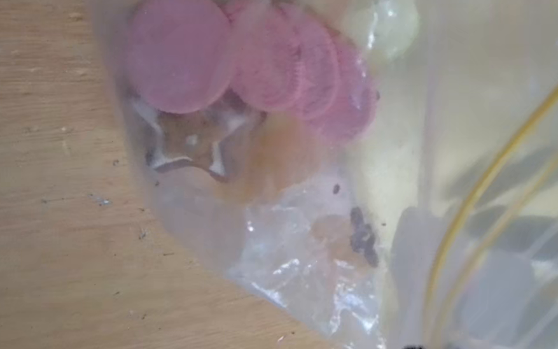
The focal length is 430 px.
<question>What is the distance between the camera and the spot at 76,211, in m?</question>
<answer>About 0.226 m</answer>
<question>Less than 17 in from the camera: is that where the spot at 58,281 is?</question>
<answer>Yes</answer>
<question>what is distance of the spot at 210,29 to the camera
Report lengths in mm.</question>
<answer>About 166 mm</answer>
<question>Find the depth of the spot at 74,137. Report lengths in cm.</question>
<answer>About 20.9 cm</answer>
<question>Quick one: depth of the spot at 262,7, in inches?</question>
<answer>About 6.5 in</answer>
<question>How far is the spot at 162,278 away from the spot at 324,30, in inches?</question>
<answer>About 5.6 in</answer>
